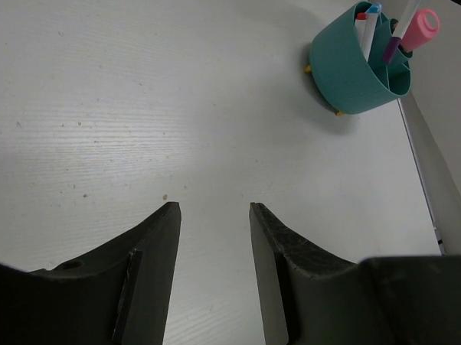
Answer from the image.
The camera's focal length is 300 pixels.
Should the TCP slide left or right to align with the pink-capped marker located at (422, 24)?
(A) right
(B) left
A
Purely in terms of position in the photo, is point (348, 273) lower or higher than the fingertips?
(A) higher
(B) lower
B
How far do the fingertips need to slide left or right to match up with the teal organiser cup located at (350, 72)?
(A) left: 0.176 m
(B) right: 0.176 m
B
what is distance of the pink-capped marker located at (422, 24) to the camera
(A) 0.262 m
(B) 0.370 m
B
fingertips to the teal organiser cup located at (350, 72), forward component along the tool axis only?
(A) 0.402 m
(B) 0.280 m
B
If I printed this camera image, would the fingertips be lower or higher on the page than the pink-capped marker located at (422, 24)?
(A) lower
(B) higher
A
